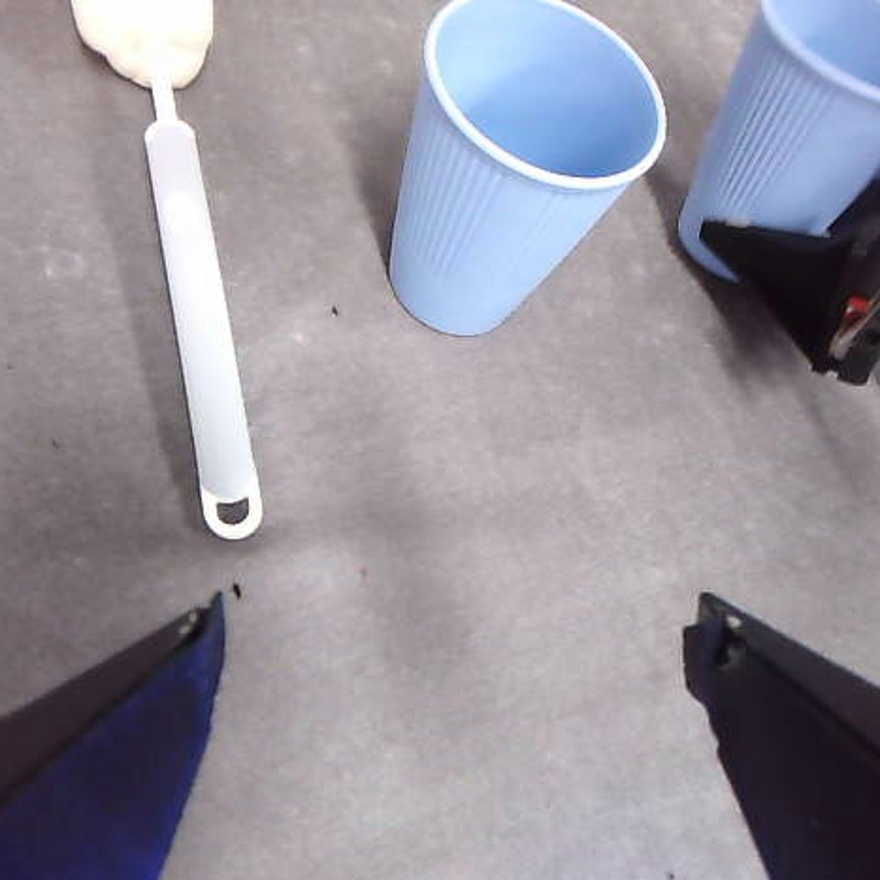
Q: When passing the cup over to the handle, does the object travel leftward in the photo?
A: yes
Q: Switching this landscape shot to portrait by rotating it 90 degrees to the left, is the cup below or above the handle?
A: above
